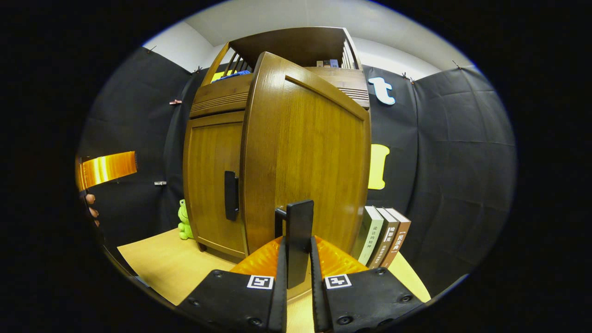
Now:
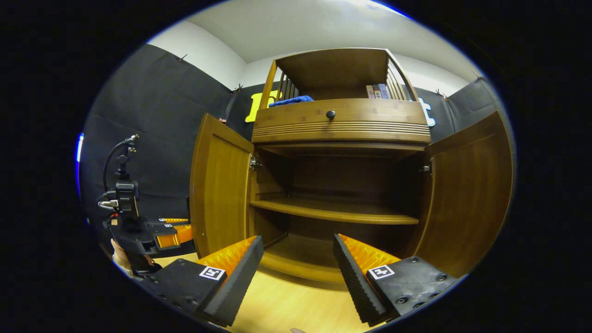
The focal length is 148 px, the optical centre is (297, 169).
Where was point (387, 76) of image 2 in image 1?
[343, 54]
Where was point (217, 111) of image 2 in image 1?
[174, 93]
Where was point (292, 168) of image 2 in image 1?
hidden
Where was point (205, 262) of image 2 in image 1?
on the gripper
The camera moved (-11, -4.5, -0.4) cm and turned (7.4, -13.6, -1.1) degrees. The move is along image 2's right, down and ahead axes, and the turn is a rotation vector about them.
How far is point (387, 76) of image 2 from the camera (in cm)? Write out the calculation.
In image 1: (343, 54)
Lens distortion: too large to triangulate
Depth ≈ 55.3 cm
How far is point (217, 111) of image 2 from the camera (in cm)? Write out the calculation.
In image 1: (174, 93)
Lens distortion: too large to triangulate
Depth ≈ 101.6 cm
